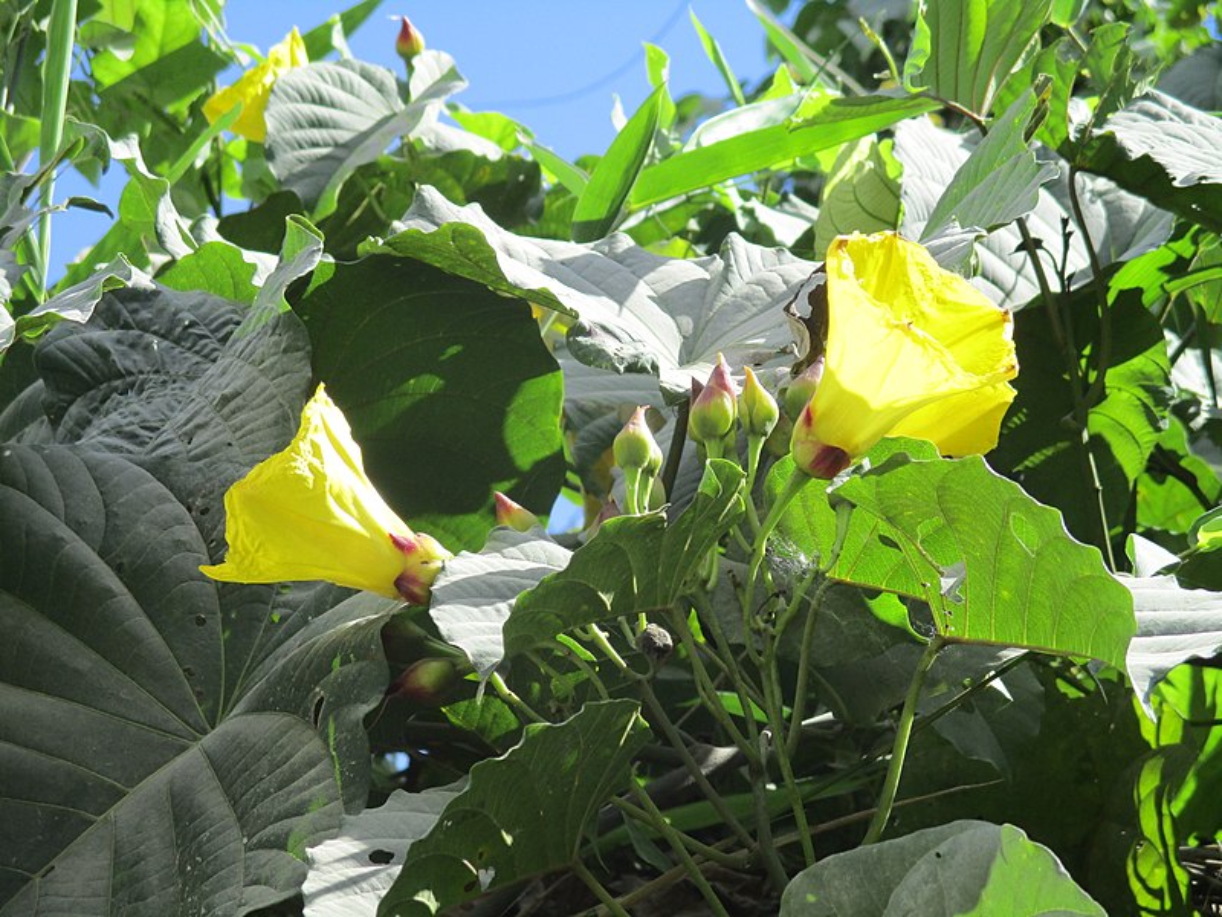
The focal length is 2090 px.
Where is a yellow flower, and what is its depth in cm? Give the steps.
Pixel: (323, 520)
Opposite edges: (240, 480), (436, 575)
Size in pixels = sqrt((436 - 240)^2 + (575 - 480)^2) = 218 px
Real size ≈ 5.4 cm
Distance = focal length * real size / size in pixels = 2090 * 5.4 / 218 = 51.8 cm
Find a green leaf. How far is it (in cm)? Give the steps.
Pixel: (622, 289)
Opposite edges: (365, 246), (790, 335)
Size in pixels = sqrt((790 - 365)^2 + (335 - 246)^2) = 434 px
Real size ≈ 12.5 cm
Distance = focal length * real size / size in pixels = 2090 * 12.5 / 434 = 60.2 cm
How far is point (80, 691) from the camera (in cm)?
57.2
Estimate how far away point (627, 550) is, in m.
0.47
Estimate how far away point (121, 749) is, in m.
0.56
